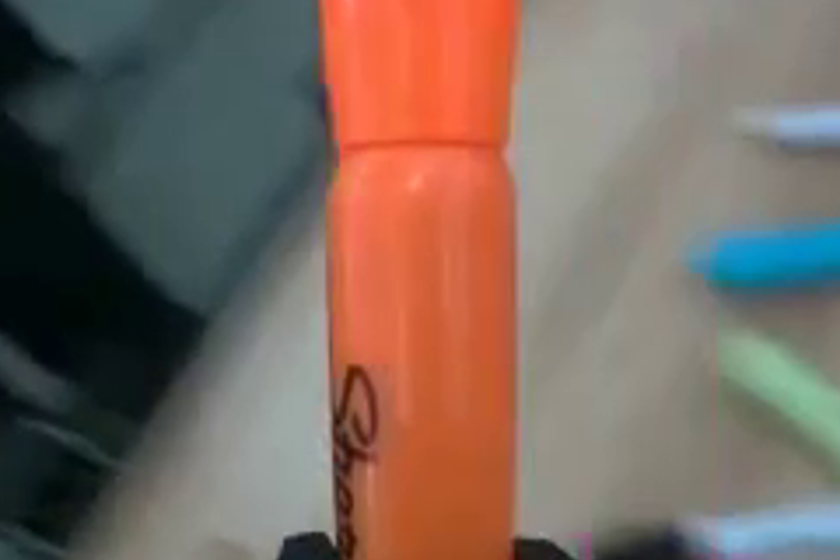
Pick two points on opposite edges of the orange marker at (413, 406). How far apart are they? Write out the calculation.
True size ≈ 1.5 cm
Edge pixels: (334, 406), (512, 406)
Size in pixels = 512 - 334 = 178 px
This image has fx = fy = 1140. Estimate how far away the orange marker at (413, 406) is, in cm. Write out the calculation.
Distance = focal length × true size / size in pixels = 1140 × 1.5 / 178 = 9.6 cm
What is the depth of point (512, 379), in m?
0.099
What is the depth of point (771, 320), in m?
0.362
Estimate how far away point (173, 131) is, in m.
1.944
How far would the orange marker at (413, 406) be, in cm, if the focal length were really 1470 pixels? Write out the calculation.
Distance = focal length × true size / size in pixels = 1470 × 1.5 / 178 = 12.4 cm
